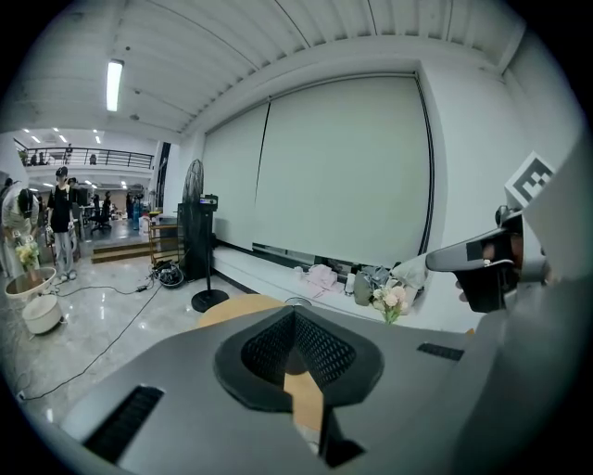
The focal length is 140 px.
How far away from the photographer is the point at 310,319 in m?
0.085

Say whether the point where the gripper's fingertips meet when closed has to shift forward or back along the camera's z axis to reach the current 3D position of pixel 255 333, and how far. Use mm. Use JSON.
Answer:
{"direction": "back", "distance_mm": 41}

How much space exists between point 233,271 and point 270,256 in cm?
48.6

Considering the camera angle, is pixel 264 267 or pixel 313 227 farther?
pixel 264 267

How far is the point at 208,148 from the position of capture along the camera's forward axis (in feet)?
6.425

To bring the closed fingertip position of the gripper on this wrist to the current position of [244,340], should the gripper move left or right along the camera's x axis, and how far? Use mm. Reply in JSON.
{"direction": "left", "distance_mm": 35}

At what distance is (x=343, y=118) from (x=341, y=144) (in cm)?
26.6

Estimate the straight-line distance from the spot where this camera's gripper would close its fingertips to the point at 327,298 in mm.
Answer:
964

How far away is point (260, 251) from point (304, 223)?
72.3 cm

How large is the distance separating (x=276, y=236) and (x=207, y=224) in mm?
671

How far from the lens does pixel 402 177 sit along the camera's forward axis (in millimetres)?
836

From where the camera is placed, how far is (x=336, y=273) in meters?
1.213

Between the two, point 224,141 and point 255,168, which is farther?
point 224,141

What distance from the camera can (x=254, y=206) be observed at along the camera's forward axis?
1529 millimetres

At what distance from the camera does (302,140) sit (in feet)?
3.834

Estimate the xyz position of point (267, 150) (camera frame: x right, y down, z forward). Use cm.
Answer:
(-31.2, -99.3, 137.0)

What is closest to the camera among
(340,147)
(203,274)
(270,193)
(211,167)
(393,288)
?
(393,288)

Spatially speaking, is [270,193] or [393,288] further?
[270,193]

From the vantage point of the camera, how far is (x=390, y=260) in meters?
0.954

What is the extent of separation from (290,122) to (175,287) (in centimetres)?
220.9

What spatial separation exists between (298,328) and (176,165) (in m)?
3.914

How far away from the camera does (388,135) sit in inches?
32.40

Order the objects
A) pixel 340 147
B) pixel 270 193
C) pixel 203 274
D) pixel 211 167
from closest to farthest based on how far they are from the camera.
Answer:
pixel 340 147 → pixel 270 193 → pixel 203 274 → pixel 211 167

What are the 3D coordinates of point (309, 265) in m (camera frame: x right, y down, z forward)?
(0.143, 0.253, 1.390)

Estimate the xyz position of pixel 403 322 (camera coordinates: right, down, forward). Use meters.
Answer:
(0.665, 0.504, 0.665)

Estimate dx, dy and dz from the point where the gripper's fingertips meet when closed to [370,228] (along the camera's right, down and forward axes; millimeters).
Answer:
(568, -147, 895)

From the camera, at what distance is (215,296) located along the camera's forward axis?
1.276m
